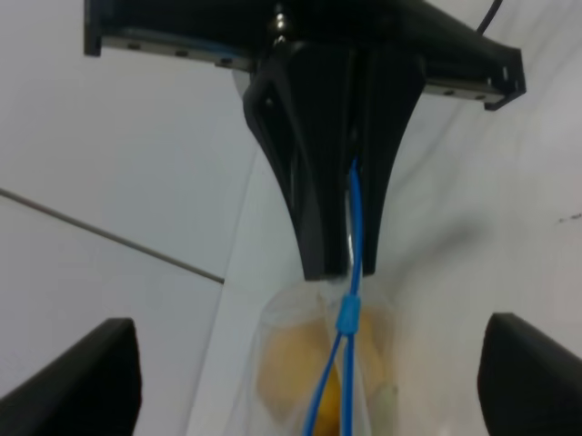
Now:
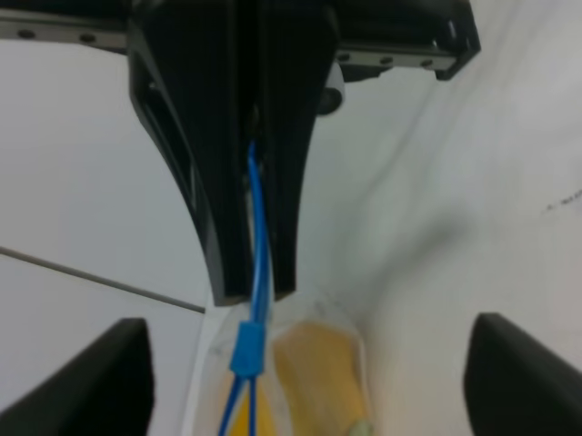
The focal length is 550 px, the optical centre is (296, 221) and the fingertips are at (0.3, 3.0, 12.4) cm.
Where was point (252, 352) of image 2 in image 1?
[352, 316]
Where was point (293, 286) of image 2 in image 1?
[373, 270]
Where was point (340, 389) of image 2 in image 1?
[371, 356]
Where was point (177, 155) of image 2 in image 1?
[282, 159]
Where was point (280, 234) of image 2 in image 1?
[367, 230]
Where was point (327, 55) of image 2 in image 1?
[414, 92]
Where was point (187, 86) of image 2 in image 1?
[310, 110]
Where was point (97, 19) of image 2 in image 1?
[235, 47]
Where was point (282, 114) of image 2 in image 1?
[377, 137]
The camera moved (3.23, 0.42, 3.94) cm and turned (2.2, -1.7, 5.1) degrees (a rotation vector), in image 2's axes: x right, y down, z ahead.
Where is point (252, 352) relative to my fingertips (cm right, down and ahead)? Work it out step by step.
Match in image 1: (352, 316)
Lens distortion: small
Corrected for the turn = (352, 316) rotated by (-2.2, 1.7, -5.1) degrees = (378, 332)
Parallax in x = 378 - 252 = 126 px
Pixels from centre = 378 - 296 = 82 px
Depth = (focal length × move right - pixels from centre × move ahead) / parallax = (550 × 3.23 - 82 × 3.94) / 126 = (1776.5 - 323.08) / 126 = 1453.42 / 126 = 11.5 cm
Right of the camera = (x - centre x) × depth / focal length = (252 - 296) × 11.5 / 550 = -0.9 cm
Down from the camera = (y - centre y) × depth / focal length = (352 - 221) × 11.5 / 550 = 2.7 cm
From the fingertips = (right, down, depth) - fingertips = (-0.9, 2.7, 11.5) - (0.3, 3.0, 12.4) = (-1.2, -0.3, -0.9) cm
Between the fingers? yes
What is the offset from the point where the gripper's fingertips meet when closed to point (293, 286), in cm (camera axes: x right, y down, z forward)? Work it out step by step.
Match in image 1: (373, 270)
Lens distortion: small
Corrected for the turn = (373, 270) rotated by (-2.2, 1.7, -5.1) degrees = (395, 284)
Parallax in x = 395 - 293 = 102 px
Pixels from centre = 395 - 296 = 99 px
Depth = (focal length × move right - pixels from centre × move ahead) / parallax = (550 × 3.23 - 99 × 3.94) / 102 = (1776.5 - 390.06) / 102 = 1386.44 / 102 = 13.6 cm
Right of the camera = (x - centre x) × depth / focal length = (293 - 296) × 13.6 / 550 = -0.1 cm
Down from the camera = (y - centre y) × depth / focal length = (286 - 221) × 13.6 / 550 = 1.6 cm
From the fingertips = (right, down, depth) - fingertips = (-0.1, 1.6, 13.6) - (0.3, 3.0, 12.4) = (-0.4, -1.4, 1.2) cm
Between the fingers? no
